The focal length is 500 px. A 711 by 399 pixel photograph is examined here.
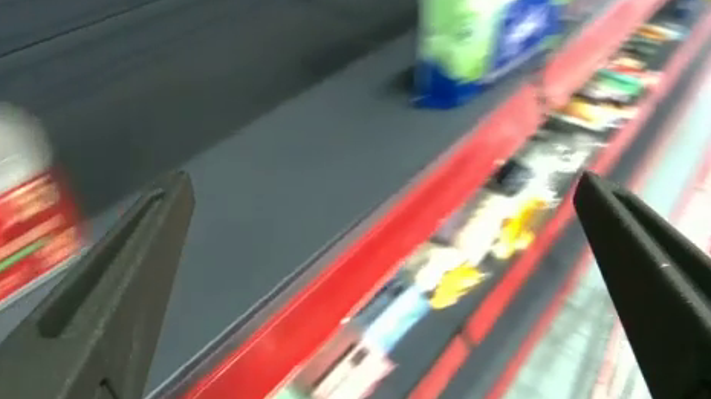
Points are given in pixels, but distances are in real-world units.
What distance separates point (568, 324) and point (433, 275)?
743mm

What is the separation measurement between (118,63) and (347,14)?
0.27m

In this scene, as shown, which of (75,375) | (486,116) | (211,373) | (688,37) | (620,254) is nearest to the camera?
(75,375)

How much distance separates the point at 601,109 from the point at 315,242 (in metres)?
1.05

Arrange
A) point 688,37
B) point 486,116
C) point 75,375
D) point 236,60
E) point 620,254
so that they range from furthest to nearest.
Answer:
point 688,37 > point 236,60 > point 486,116 > point 620,254 > point 75,375

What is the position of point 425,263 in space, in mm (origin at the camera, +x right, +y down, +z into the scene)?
(111, 102, 793)

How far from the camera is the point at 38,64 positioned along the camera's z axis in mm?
442

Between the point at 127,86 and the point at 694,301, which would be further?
the point at 127,86

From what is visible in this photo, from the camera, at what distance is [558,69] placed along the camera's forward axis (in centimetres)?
49.2

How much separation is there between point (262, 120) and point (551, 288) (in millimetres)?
1068

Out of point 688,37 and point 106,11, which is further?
point 688,37

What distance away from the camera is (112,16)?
476 millimetres

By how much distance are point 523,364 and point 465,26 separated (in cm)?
109.6

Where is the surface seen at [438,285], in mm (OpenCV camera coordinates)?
(130, 135, 790)

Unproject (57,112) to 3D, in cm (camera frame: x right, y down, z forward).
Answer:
(-27.7, -8.1, 46.4)

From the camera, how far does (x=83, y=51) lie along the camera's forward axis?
0.47 meters

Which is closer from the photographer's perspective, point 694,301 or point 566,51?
point 694,301

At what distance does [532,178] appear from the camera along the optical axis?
856 mm

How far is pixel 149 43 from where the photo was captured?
0.51 metres

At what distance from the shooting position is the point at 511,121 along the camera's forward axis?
0.44 metres

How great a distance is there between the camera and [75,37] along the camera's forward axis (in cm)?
45.7

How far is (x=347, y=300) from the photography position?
320 mm

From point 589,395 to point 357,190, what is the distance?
113.6cm
